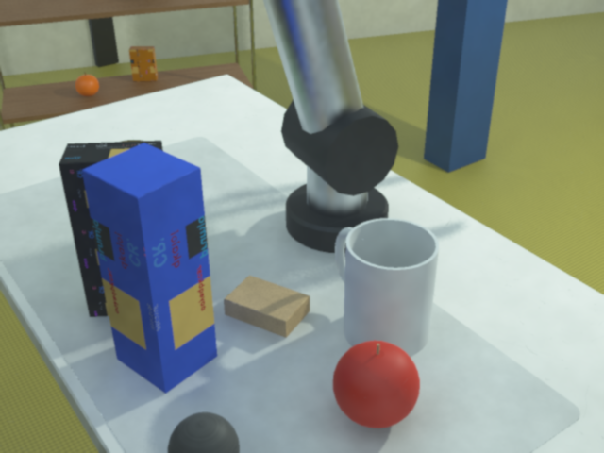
In camera coordinates, the surface at (x=177, y=363) has a depth of 68.6 cm.
The mug at (x=388, y=290) and the box at (x=154, y=262) are 21.1 cm apart.
The depth of the mug at (x=388, y=290) is 68.0 cm.
Going straight from the surface at (x=367, y=89) to the surface at (x=0, y=386) covers 179.1 cm.
In the real scene, the surface at (x=254, y=293) and the surface at (x=215, y=432) are separated by 22.0 cm, point to point.
The depth at the surface at (x=367, y=89) is 286.2 cm.
The camera sees the surface at (x=215, y=432) at a depth of 58.0 cm.
